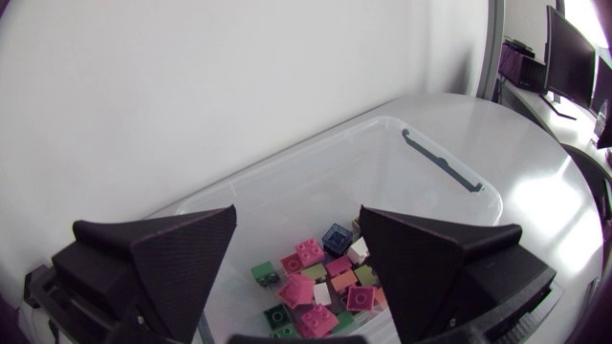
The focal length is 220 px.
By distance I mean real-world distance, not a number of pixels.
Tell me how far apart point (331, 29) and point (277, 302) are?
541 millimetres

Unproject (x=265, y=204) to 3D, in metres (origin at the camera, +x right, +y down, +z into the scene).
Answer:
(-0.034, 0.052, 0.229)

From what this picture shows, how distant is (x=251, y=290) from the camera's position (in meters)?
0.278

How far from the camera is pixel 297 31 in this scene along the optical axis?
401 mm

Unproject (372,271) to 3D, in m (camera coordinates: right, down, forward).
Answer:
(0.099, 0.152, 0.243)

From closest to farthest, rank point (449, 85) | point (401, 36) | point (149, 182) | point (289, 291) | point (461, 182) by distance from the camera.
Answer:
point (461, 182) → point (289, 291) → point (149, 182) → point (401, 36) → point (449, 85)

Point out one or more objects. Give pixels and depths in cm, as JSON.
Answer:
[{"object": "bricks", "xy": [322, 297], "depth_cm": 22.9}, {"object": "container", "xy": [449, 163], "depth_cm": 19.5}]

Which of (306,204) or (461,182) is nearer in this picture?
(461,182)

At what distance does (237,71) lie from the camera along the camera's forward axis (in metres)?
0.388

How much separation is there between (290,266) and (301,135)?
0.345m

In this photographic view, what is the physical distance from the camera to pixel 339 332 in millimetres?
205

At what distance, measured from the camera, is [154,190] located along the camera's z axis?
0.412 meters

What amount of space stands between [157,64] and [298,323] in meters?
0.454

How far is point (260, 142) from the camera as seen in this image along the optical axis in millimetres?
502

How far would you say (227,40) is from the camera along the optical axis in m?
0.345

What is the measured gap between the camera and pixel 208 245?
7.4 cm

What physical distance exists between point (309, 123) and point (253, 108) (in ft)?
0.520

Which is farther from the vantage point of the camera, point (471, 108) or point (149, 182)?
point (471, 108)
